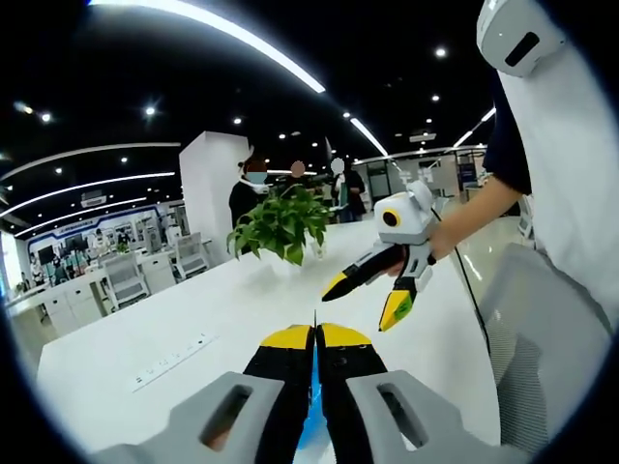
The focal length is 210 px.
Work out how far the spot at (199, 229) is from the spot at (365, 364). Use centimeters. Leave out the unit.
370.6
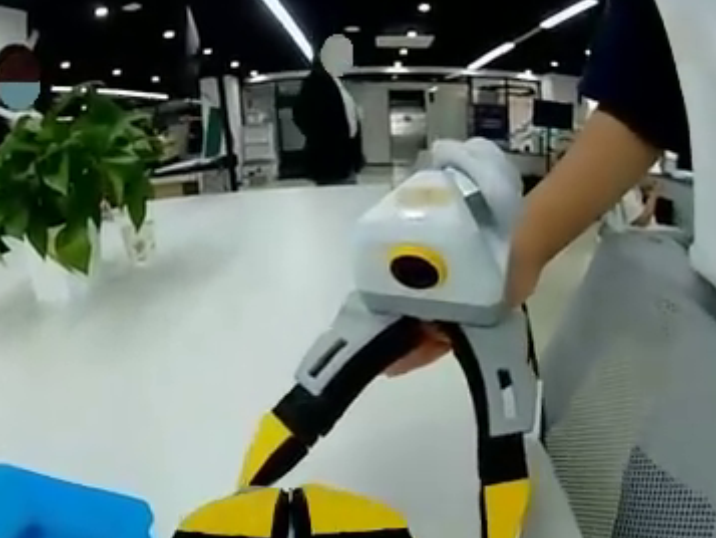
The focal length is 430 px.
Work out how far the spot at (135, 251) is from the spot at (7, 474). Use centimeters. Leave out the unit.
60.8
